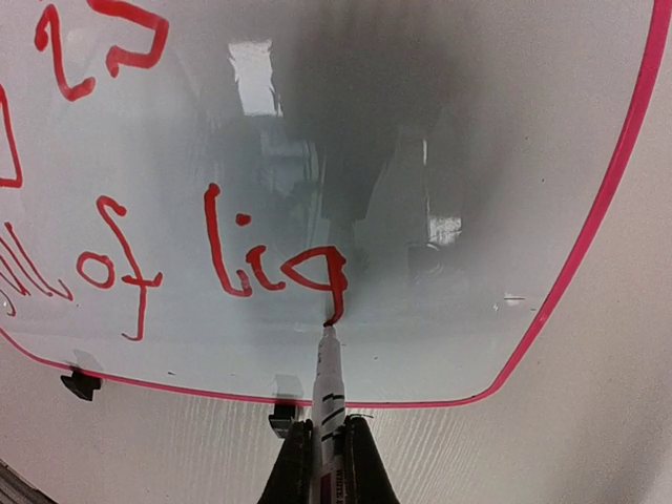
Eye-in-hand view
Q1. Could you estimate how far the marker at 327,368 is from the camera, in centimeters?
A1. The marker at 327,368 is at a depth of 11.3 cm.

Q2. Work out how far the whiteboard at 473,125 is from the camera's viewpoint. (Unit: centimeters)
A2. The whiteboard at 473,125 has a depth from the camera of 8.2 cm.

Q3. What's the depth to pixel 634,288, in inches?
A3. The depth of pixel 634,288 is 7.8 in.

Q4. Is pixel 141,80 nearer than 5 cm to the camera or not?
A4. Nope.

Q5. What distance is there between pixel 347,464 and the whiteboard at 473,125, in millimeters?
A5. From pixel 347,464 to the whiteboard at 473,125 it is 86 mm.

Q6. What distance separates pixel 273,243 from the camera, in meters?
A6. Pixel 273,243 is at a depth of 0.114 m.

